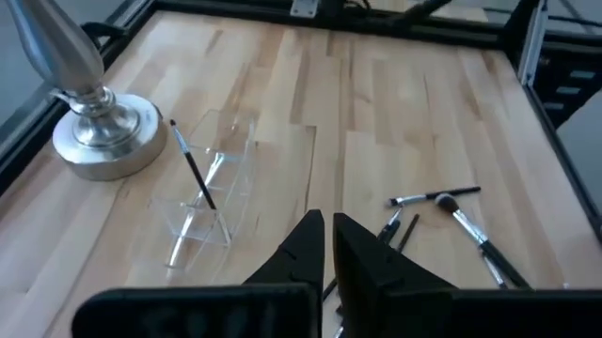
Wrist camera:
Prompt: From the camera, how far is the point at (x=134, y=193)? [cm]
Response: about 37.0cm

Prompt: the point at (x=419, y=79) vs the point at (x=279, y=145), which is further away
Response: the point at (x=419, y=79)

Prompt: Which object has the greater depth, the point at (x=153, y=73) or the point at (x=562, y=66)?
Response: the point at (x=562, y=66)

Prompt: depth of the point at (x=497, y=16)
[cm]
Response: about 66.3cm

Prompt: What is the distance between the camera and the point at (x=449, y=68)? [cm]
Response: about 56.8cm

